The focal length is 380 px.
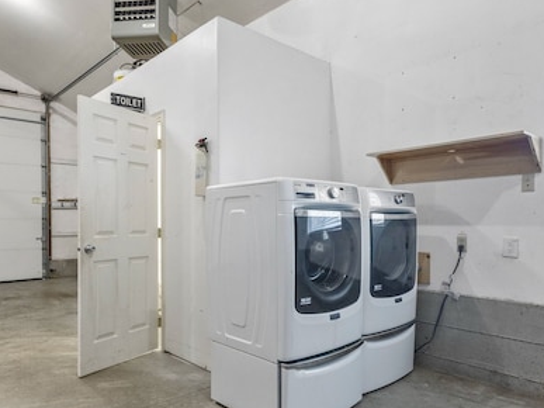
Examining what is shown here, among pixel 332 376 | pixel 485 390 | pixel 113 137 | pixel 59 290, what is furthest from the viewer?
pixel 59 290

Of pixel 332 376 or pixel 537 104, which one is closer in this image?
pixel 332 376

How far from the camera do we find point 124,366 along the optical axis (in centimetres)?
291

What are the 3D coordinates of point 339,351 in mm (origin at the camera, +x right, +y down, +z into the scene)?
(392, 862, 2158)

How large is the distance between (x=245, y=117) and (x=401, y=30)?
147 cm

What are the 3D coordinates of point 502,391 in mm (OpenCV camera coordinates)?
(1521, 1246, 2444)

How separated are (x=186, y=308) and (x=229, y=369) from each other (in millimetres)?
982

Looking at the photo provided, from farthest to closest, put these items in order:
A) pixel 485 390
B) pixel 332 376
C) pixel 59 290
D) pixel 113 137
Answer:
pixel 59 290 → pixel 113 137 → pixel 485 390 → pixel 332 376

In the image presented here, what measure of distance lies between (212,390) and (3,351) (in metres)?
2.17

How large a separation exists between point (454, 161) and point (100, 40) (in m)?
4.64

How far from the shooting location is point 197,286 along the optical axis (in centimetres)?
296

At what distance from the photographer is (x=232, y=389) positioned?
217 cm

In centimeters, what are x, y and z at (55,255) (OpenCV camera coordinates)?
(-419, 101, 719)

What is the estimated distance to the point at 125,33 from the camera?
134 inches

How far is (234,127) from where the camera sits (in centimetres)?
290

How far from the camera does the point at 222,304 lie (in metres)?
2.24

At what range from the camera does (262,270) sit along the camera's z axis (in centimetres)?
203

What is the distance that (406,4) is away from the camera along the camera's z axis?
10.3ft

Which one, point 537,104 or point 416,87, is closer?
point 537,104

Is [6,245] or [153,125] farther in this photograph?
[6,245]

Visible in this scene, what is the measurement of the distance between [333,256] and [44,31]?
5.38 m

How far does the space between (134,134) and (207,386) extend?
6.87ft

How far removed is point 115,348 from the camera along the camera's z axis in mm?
2939
